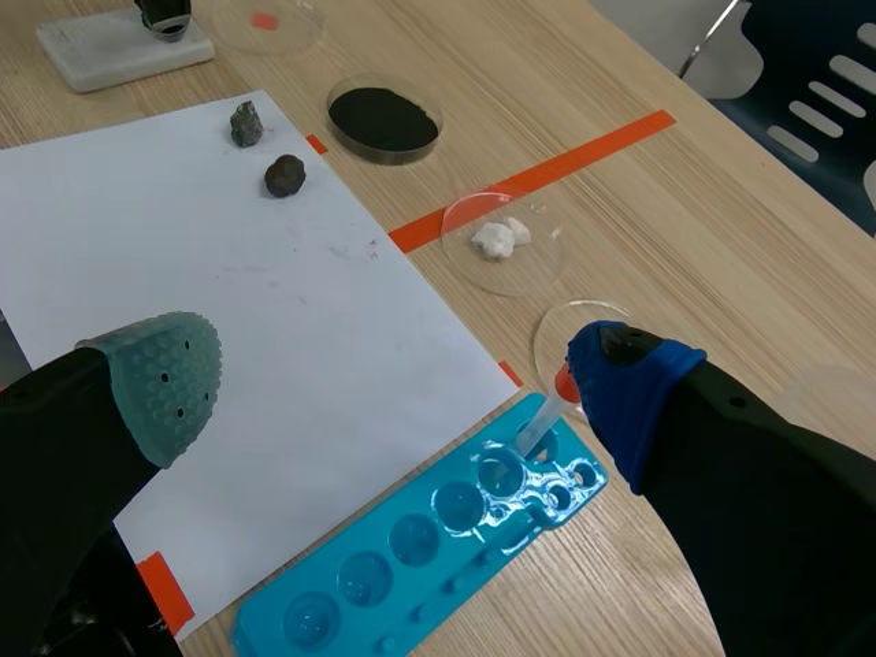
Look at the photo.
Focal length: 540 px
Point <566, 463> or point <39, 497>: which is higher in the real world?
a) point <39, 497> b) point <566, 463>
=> a) point <39, 497>
